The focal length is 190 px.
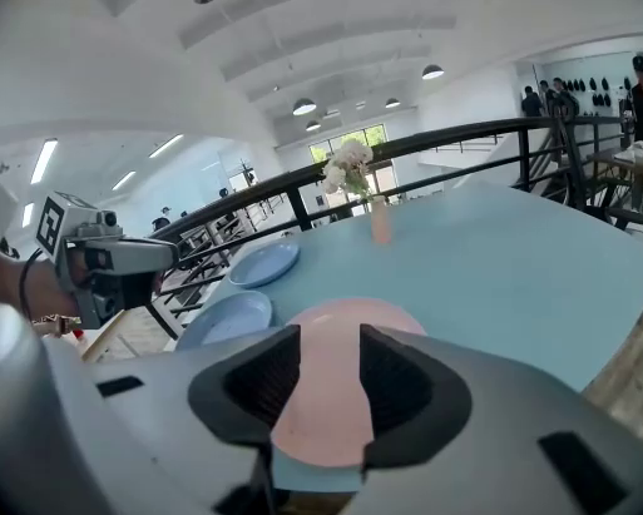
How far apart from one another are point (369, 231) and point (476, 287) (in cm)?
39.7

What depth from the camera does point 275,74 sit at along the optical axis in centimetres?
309.4

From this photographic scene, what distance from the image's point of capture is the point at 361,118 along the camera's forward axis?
532.7 cm

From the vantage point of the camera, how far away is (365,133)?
5.708 m

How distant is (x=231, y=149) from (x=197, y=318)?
5152 millimetres

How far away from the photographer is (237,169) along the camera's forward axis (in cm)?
449.7

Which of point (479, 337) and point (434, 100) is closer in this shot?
point (479, 337)

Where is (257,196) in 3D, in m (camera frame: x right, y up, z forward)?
(-0.306, 0.285, 0.841)

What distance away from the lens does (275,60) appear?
265.1 cm

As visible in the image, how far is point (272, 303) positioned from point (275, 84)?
211.40 inches

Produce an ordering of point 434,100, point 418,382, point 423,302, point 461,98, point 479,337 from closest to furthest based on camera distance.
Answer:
point 418,382 < point 479,337 < point 423,302 < point 461,98 < point 434,100

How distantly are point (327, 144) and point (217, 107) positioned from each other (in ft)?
13.797

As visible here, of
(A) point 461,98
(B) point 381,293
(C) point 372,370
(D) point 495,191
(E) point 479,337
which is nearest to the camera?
(C) point 372,370

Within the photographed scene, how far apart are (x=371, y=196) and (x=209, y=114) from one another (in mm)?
3750

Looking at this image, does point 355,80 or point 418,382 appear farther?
point 355,80

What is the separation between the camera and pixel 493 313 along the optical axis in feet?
0.760

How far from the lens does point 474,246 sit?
1.220 feet

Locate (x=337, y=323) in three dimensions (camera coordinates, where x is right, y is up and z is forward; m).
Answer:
(0.029, -0.122, 0.341)

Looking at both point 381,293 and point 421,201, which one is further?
point 421,201

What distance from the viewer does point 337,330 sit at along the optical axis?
0.329 m

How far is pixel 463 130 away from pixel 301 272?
39.04 inches

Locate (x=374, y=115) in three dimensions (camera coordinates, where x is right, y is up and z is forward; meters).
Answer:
(1.799, 4.834, 5.262)

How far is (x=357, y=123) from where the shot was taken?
5458 millimetres
